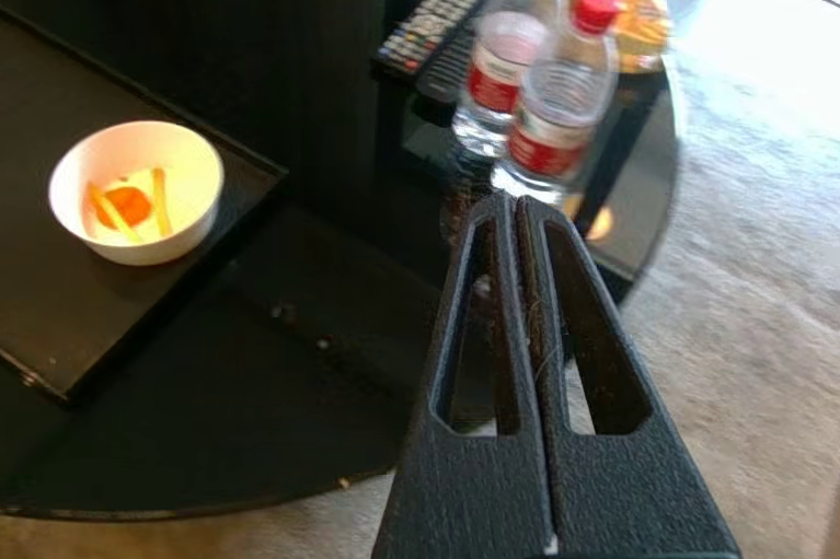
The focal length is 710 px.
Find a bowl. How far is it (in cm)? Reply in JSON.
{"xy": [113, 163], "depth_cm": 56.1}
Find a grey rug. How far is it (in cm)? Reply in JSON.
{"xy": [756, 307], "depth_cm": 114.7}
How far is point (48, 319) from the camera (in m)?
0.501
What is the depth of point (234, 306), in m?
0.534
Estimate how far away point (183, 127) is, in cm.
56.1
